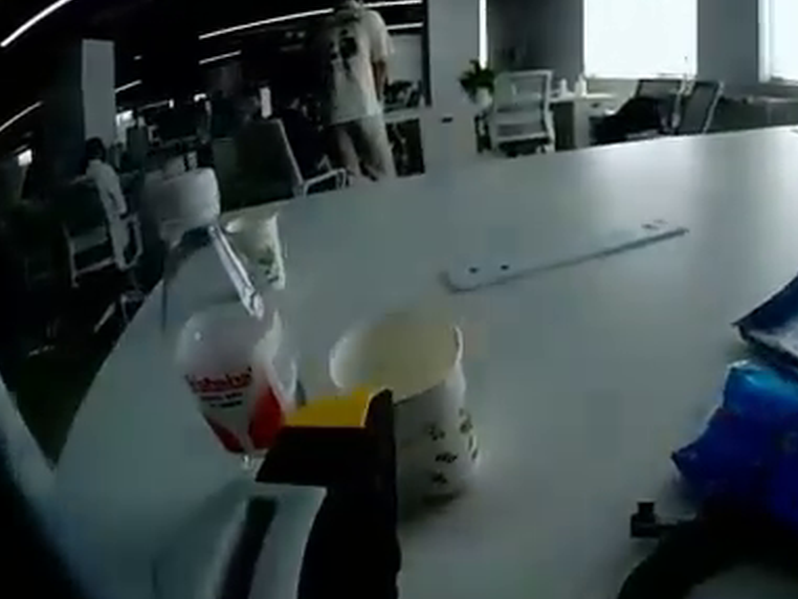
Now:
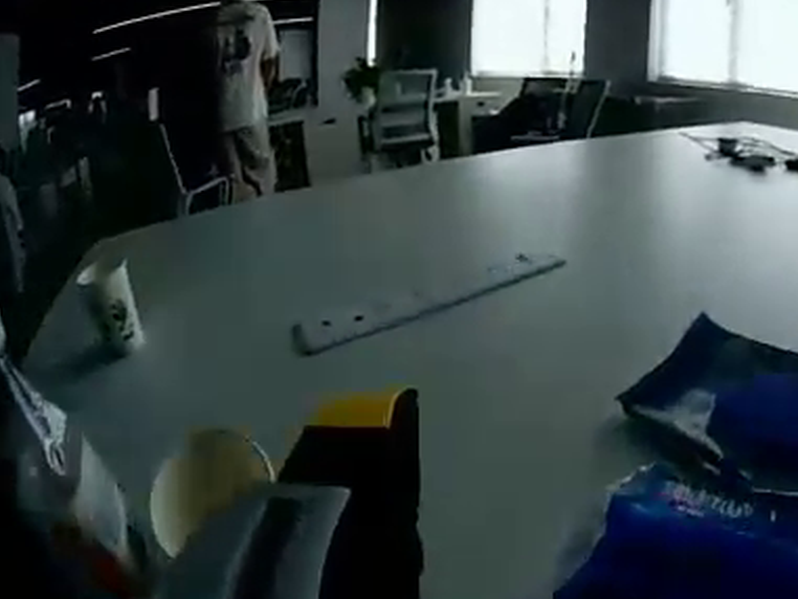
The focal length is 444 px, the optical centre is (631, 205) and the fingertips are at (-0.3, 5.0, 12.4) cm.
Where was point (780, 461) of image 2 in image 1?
out of view
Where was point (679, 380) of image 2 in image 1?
[785, 313]
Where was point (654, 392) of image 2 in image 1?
[764, 321]
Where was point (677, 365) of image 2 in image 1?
[784, 302]
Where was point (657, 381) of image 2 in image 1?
[766, 313]
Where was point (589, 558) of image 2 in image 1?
[706, 425]
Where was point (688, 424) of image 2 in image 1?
[791, 345]
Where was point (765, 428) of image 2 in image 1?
out of view
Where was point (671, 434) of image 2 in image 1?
[777, 352]
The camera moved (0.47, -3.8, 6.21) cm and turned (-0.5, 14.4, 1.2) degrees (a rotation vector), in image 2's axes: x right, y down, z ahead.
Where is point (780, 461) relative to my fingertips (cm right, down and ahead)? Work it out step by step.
In image 1: out of view, so can't triangulate
Depth ≈ 21.3 cm
Right of the camera ≈ 8.5 cm
Down from the camera ≈ 14.6 cm
Offset = (right, down, depth) - fingertips = (8.5, 14.6, 21.3) - (-0.3, 5.0, 12.4) = (8.8, 9.6, 8.9) cm
Between the fingers? no
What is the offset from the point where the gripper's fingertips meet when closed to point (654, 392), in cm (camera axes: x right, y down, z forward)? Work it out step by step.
In image 1: (764, 321)
Lens distortion: too large to triangulate
Depth ≈ 26.7 cm
Right of the camera ≈ 1.5 cm
Down from the camera ≈ 12.0 cm
Offset = (right, down, depth) - fingertips = (1.5, 12.0, 26.7) - (-0.3, 5.0, 12.4) = (1.8, 7.0, 14.3) cm
Between the fingers? no
